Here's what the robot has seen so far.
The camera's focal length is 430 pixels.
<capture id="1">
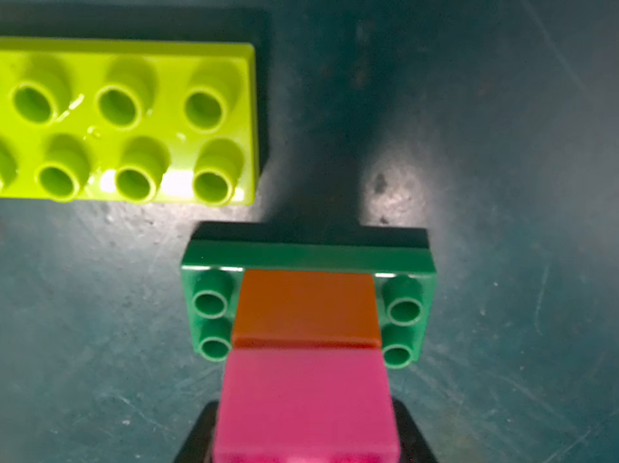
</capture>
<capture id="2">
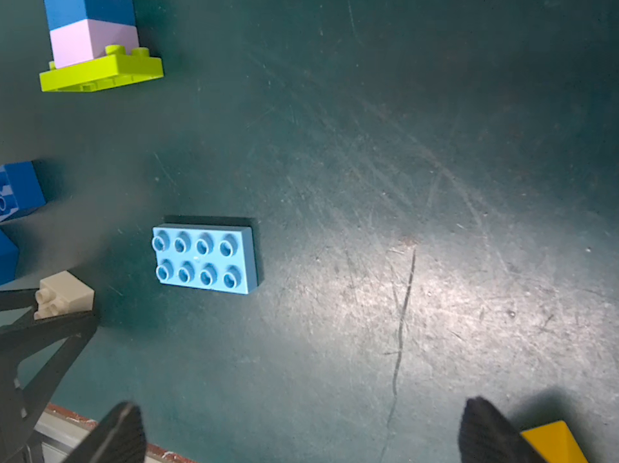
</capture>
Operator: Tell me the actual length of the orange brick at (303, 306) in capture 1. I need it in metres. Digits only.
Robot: 0.031
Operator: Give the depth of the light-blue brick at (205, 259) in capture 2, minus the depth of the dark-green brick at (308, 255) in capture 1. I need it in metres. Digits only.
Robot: 0.126
